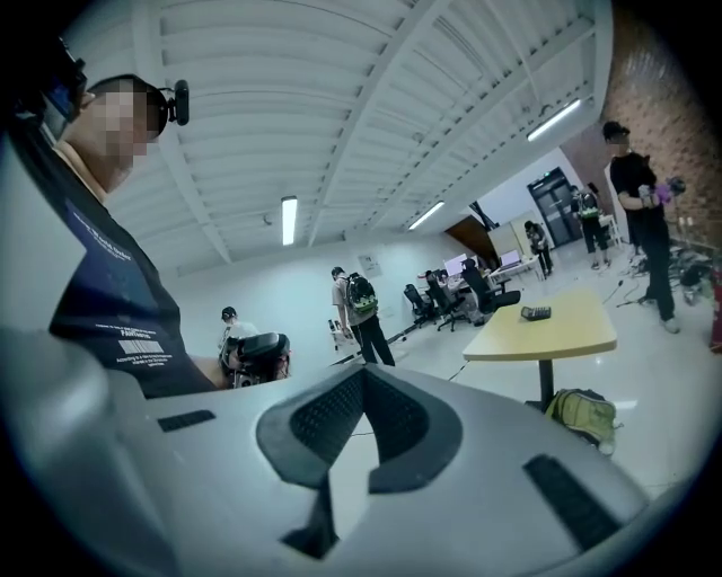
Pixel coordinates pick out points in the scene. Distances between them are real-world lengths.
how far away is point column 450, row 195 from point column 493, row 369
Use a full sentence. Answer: A straight line from point column 493, row 369 to point column 450, row 195 would be 3.83 meters long.
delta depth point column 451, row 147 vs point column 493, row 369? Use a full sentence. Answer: Relative to the camera, point column 451, row 147 is deeper than point column 493, row 369 by 0.55 meters.
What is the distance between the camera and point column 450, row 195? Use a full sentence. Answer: In this image, the depth of point column 450, row 195 is roughly 3.57 meters.
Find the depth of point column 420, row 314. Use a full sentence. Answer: The distance from the camera to point column 420, row 314 is 4.11 meters.
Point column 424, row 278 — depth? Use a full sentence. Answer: The distance from the camera to point column 424, row 278 comes out to 3.17 meters.
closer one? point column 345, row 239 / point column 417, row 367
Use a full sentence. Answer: Of point column 345, row 239 and point column 417, row 367, the camera is closer to point column 417, row 367.
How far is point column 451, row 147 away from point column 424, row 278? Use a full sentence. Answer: Measured in 3D, the distance from point column 451, row 147 to point column 424, row 278 is 2.28 meters.
